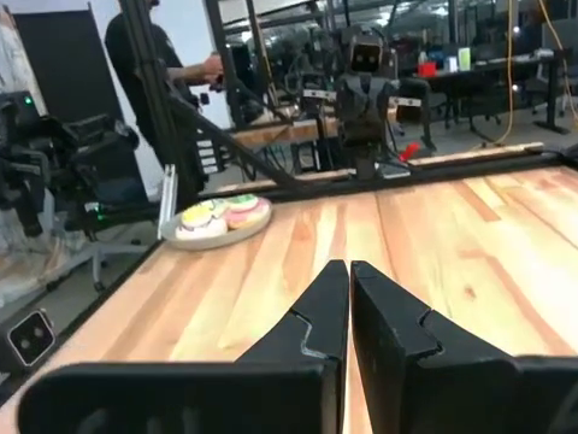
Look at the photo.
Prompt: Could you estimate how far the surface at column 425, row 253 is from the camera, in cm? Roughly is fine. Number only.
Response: 48

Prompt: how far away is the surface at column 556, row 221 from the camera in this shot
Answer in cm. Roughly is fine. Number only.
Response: 49

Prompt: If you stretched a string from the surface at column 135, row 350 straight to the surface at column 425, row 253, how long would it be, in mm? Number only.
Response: 349

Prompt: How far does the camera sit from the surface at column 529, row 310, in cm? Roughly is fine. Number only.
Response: 35

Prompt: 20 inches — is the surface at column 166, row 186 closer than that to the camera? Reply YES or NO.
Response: NO

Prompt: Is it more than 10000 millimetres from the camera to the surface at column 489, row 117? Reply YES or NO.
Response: NO

